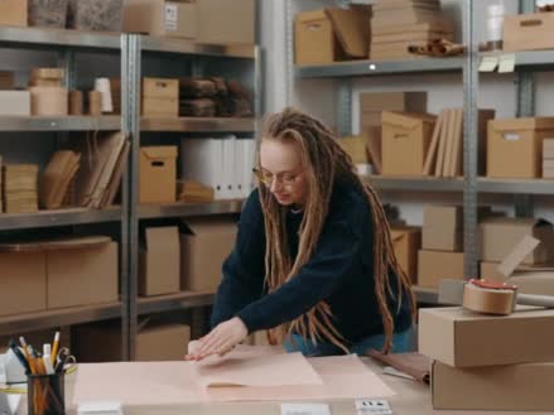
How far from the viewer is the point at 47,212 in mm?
4686

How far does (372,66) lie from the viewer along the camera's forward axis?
200 inches

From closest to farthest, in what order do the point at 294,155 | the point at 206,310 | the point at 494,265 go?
the point at 294,155 < the point at 494,265 < the point at 206,310

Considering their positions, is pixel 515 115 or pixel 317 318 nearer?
pixel 317 318

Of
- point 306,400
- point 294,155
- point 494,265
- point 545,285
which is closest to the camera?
point 306,400

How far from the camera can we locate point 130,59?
4942mm

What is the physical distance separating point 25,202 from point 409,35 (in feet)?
6.00

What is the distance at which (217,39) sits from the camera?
17.5 feet

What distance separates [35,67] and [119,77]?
1.39ft

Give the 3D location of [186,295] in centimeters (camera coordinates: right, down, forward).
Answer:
(-43, 42, 524)

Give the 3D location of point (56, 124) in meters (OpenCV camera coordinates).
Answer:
(-0.93, -0.35, 4.68)

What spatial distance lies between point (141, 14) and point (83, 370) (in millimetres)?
2796

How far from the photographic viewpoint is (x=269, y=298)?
279 centimetres

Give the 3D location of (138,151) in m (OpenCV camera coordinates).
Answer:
(-0.62, -0.25, 4.97)

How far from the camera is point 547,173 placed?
4.54m

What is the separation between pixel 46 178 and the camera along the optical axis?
481 cm

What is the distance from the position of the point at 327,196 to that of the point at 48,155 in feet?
8.61

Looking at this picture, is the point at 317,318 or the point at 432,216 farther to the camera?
the point at 432,216

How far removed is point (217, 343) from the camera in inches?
105

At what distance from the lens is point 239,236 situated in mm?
3166

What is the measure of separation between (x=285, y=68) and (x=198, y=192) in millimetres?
757

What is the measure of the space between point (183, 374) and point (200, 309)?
2.98m

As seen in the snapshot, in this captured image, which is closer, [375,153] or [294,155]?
[294,155]
